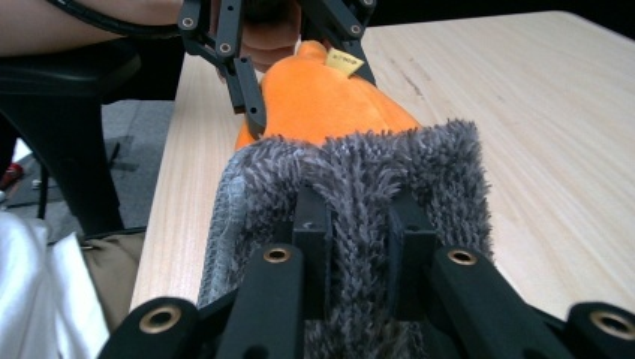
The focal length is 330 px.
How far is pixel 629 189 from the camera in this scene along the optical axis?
25.0 cm

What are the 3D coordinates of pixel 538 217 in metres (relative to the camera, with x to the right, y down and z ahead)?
(0.159, 0.027, 0.232)

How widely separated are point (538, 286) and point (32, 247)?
0.380 m

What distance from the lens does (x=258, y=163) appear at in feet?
0.281

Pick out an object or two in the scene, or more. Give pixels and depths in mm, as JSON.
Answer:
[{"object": "toy", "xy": [322, 102], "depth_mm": 125}]

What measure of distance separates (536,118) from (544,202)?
0.388 ft

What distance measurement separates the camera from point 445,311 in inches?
2.45

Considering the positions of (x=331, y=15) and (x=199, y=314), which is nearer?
(x=199, y=314)

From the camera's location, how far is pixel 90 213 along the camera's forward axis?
1.466 feet

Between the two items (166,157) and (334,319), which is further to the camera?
(166,157)

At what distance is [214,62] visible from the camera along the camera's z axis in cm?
16.1

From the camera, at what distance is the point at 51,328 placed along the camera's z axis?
9.35 inches

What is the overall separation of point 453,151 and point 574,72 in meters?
0.421

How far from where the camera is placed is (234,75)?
0.524 ft

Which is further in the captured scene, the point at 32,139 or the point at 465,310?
the point at 32,139

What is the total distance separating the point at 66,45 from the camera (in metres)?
0.292

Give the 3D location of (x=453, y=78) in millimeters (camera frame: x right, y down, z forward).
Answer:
(159, -118, 379)

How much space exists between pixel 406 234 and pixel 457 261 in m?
0.011
